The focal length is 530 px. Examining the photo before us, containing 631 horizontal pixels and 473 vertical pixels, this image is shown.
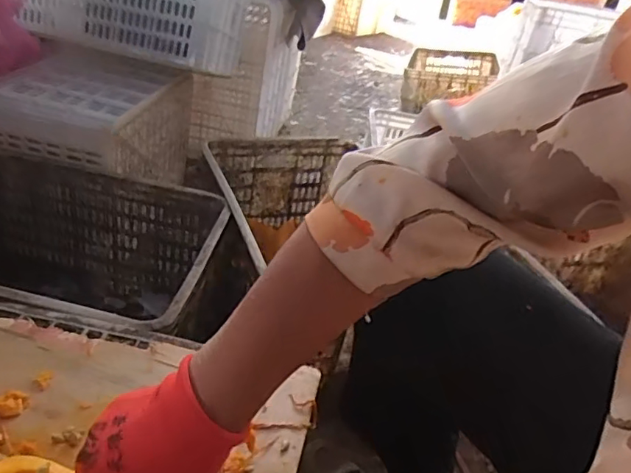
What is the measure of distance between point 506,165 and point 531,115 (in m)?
0.025

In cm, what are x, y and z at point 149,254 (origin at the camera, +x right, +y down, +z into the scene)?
(-30.7, 3.2, 94.7)

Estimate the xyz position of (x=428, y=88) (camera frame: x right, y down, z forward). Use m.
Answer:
(0.417, -0.560, 2.068)

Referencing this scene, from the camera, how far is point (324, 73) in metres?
2.824

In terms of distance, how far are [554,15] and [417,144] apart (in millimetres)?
1383

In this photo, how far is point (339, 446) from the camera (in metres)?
0.781

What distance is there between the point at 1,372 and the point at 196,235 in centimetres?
46.8

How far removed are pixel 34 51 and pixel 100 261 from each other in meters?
0.476

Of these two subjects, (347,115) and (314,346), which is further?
(347,115)

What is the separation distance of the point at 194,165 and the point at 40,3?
58.6 centimetres

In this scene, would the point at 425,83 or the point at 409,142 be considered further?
the point at 425,83

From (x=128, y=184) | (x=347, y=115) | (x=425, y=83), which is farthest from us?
(x=347, y=115)

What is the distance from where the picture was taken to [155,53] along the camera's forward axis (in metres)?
1.084

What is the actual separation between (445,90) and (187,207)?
1.510m

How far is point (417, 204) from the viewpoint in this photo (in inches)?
12.09

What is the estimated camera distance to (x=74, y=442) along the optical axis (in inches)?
17.41

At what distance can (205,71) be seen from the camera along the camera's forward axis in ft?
3.817

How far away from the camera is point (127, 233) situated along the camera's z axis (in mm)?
925

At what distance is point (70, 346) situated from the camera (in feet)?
1.741

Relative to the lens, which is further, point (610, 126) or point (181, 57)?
point (181, 57)

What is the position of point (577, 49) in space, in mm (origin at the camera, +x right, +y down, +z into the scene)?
(118, -85, 258)

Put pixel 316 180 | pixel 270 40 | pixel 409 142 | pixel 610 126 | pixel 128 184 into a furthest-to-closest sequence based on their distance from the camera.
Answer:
pixel 270 40 → pixel 316 180 → pixel 128 184 → pixel 409 142 → pixel 610 126

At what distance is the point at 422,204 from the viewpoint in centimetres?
30.6
